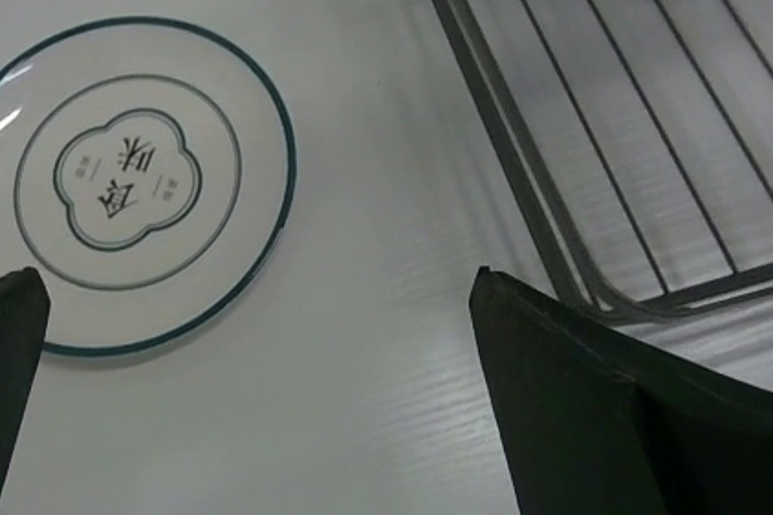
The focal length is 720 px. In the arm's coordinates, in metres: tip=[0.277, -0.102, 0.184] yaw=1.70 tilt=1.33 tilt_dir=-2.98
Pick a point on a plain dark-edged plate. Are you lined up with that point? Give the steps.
Plain dark-edged plate: at (118, 186)
Spot straight below the gripper: (311, 423)
Error right in the picture ~ -0.095 m
Error up in the picture ~ 0.116 m
Picture right, in the arm's axes = (cos(yaw), sin(yaw)) = (cos(1.70), sin(1.70)) = (-0.129, 0.992)
Picture up, in the arm's axes = (-sin(yaw), cos(yaw)) = (-0.992, -0.129)
Move = error right * picture right + error up * picture up = -0.095 * (-0.129, 0.992) + 0.116 * (-0.992, -0.129) = (-0.103, -0.109) m
New position = tip + move = (0.277, -0.102) + (-0.103, -0.109) = (0.174, -0.211) m
Distance to move = sqrt((-0.103)**2 + (-0.109)**2) = 0.150 m
Lined up (within 0.02 m)? 0.150 >= 0.02, so no
